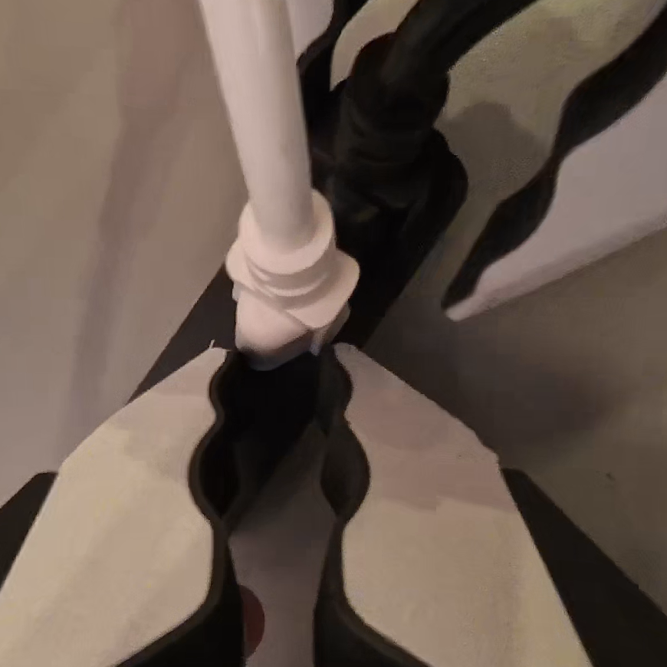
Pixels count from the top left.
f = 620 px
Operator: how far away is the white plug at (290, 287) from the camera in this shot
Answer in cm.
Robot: 10.0 centimetres
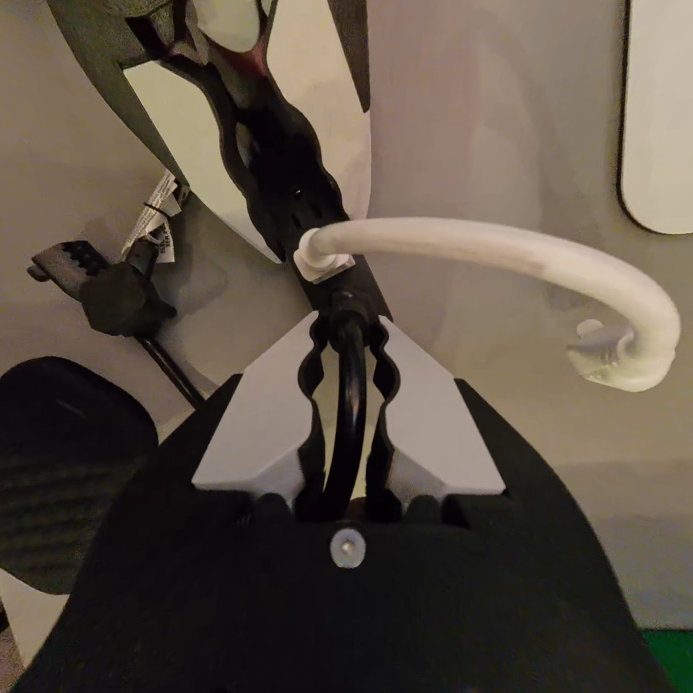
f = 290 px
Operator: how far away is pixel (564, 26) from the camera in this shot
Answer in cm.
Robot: 15.0 centimetres
